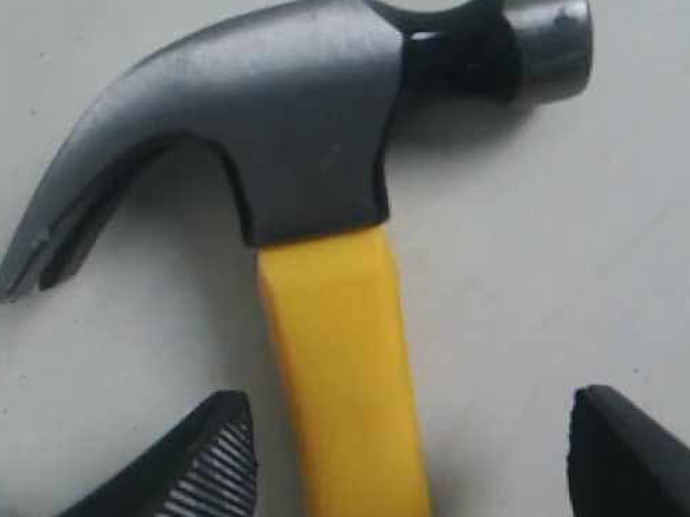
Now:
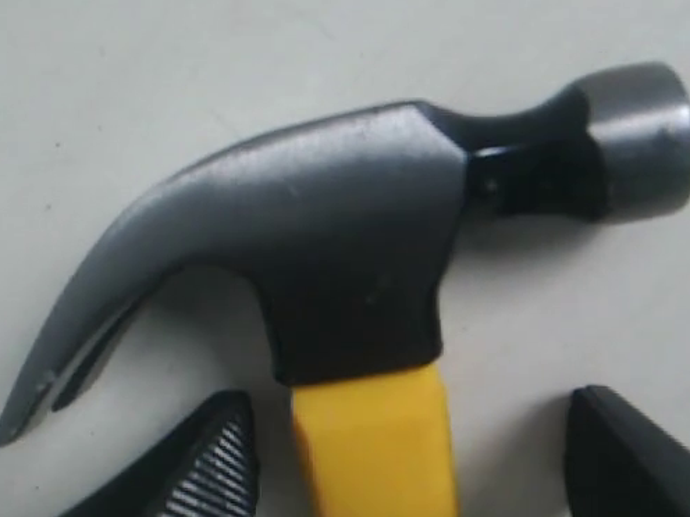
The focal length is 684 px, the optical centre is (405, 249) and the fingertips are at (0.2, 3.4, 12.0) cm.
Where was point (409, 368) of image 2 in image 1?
[360, 230]
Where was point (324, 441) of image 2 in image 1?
[288, 291]
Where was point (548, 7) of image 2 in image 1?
out of view
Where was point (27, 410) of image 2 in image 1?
[22, 267]
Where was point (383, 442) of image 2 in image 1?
[340, 294]
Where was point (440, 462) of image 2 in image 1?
[390, 313]
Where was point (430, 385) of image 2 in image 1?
[378, 244]
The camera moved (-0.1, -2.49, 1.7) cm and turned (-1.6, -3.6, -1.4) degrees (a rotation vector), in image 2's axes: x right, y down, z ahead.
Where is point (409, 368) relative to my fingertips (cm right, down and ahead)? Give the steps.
Same point in image 1: (360, 230)
Lens distortion: small
With the camera's turn undone = (360, 230) rotated by (1.6, 3.6, 1.4) degrees = (404, 210)
Shift in y = 210 - 368 = -158 px
Pixels from centre = 210 - 249 = -39 px
Depth = (focal length · move down - pixels from centre · move ahead) / shift = (684 · (-2.49) - (-39) · 1.7) / (-158) = (-1703.16 - (-66.3)) / (-158) = -1636.86 / (-158) = 10.4 cm
Right of the camera = (x - centre x) · depth / focal length = (409 - 405) · 10.4 / 684 = 0.1 cm
Down from the camera = (y - centre y) · depth / focal length = (368 - 249) · 10.4 / 684 = 1.8 cm
From the fingertips = (right, down, depth) - fingertips = (0.1, 1.8, 10.4) - (0.2, 3.4, 12.0) = (-0.1, -1.6, -1.6) cm
Between the fingers? no
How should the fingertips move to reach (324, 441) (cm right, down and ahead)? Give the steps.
Same point in image 1: (288, 291)
Lens distortion: small
With the camera's turn undone = (288, 291) rotated by (1.6, 3.6, 1.4) degrees = (331, 269)
Shift in y = 269 - 441 = -172 px
Pixels from centre = 269 - 249 = 20 px
Depth = (focal length · move down - pixels from centre · move ahead) / shift = (684 · (-2.49) - 20 · 1.7) / (-172) = (-1703.16 - 34) / (-172) = -1737.16 / (-172) = 10.1 cm
Right of the camera = (x - centre x) · depth / focal length = (324 - 405) · 10.1 / 684 = -1.2 cm
Down from the camera = (y - centre y) · depth / focal length = (441 - 249) · 10.1 / 684 = 2.8 cm
From the fingertips = (right, down, depth) - fingertips = (-1.2, 2.8, 10.1) - (0.2, 3.4, 12.0) = (-1.4, -0.6, -1.9) cm
Between the fingers? maybe
